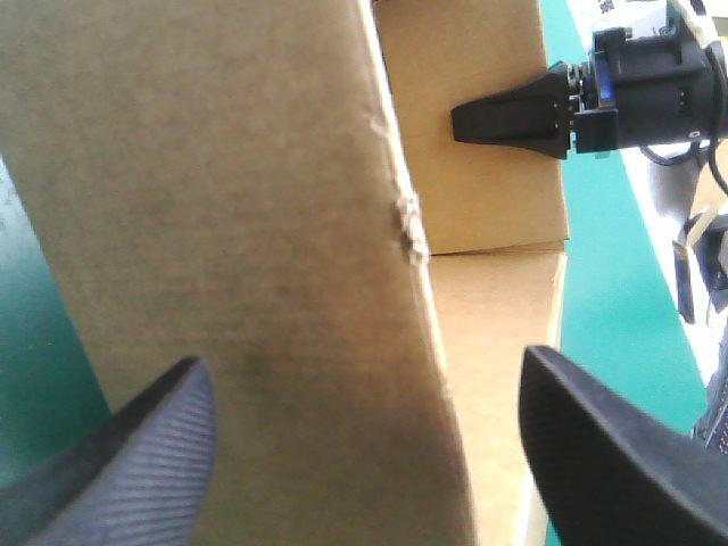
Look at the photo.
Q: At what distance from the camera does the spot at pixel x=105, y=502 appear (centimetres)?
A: The spot at pixel x=105, y=502 sits about 7.3 cm away.
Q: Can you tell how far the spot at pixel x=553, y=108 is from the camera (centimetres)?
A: The spot at pixel x=553, y=108 sits about 32.7 cm away.
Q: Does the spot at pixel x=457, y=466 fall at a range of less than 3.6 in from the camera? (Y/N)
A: N
